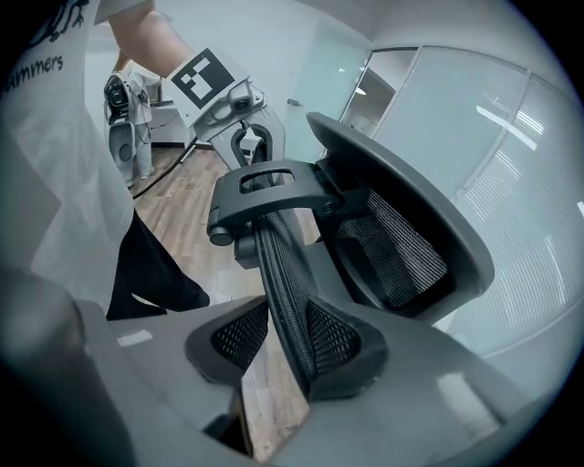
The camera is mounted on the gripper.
Which of point (322, 149) and point (216, 111) is at the greater distance from the camera? Answer in JSON. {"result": "point (322, 149)"}
Depth estimate for point (172, 212), please. In cm, please. Answer in JSON. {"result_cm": 120.4}
what is distance of point (202, 228) to the camera
In cm, please. Answer in JSON. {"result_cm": 124.4}
